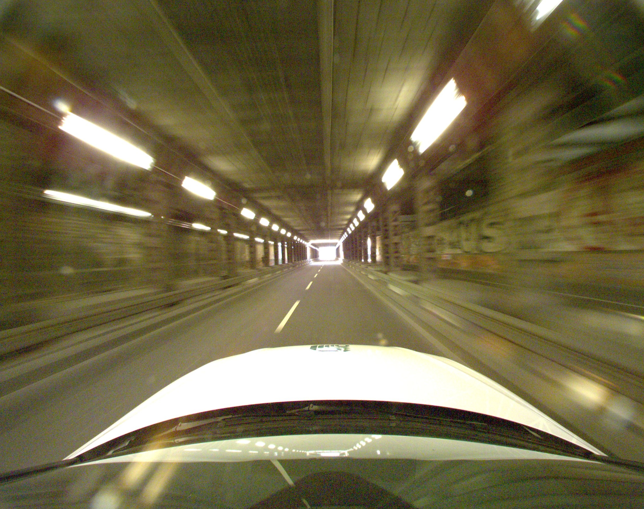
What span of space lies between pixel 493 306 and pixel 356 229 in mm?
19647

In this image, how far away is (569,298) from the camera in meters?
5.95

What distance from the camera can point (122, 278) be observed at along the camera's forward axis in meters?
12.7

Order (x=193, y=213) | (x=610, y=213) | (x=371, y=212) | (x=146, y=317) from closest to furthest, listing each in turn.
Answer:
(x=146, y=317)
(x=610, y=213)
(x=371, y=212)
(x=193, y=213)

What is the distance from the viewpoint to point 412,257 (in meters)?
25.7

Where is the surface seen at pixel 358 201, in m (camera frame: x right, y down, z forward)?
(2.01, -3.15, 14.94)

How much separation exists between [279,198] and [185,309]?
26.3 ft

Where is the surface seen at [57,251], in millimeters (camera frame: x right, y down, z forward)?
(-10939, -49, 9809)

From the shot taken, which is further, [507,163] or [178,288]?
[178,288]

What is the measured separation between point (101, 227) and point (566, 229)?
2009cm

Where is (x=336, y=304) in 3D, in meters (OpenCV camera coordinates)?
(0.30, 1.56, 7.43)

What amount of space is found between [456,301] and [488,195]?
11.8 m

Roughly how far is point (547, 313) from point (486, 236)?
12.9m

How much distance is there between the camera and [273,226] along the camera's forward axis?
20.0 meters

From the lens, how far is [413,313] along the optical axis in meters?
5.62

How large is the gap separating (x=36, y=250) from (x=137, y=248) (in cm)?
477

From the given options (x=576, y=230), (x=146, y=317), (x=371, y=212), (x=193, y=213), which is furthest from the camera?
(x=193, y=213)

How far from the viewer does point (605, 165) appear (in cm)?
769

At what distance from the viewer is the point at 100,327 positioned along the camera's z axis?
4651 millimetres

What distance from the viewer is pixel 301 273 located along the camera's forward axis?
21751mm

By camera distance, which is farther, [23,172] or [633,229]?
[633,229]

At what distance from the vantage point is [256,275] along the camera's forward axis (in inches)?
570
